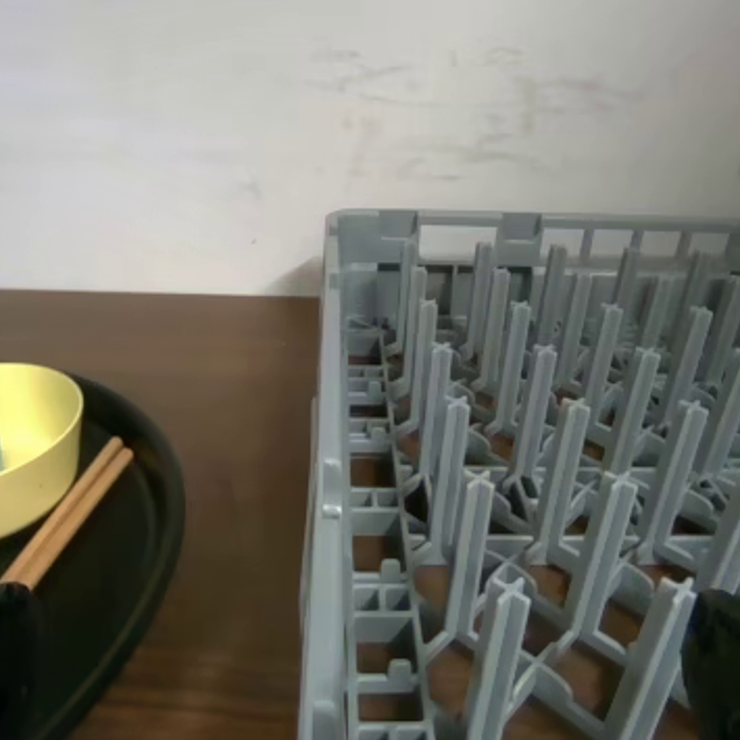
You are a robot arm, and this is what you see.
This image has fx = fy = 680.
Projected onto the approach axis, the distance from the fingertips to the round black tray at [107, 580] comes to 17.1 cm.
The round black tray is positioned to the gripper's left.
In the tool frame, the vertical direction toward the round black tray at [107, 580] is down.
